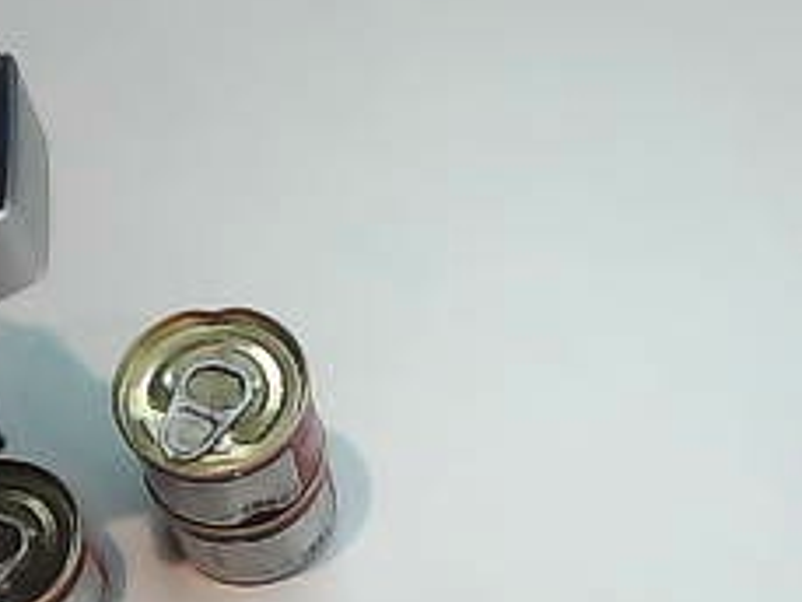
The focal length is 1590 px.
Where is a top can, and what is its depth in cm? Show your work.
Pixel: (211, 390)
Edges: (113, 393), (309, 393)
Span in pixels = 309 - 113 = 196 px
Actual span: about 5.4 cm
Depth = focal length * actual span / span in pixels = 1590 * 5.4 / 196 = 43.8 cm
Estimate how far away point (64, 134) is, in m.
0.57
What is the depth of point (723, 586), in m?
0.48
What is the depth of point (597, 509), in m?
0.49
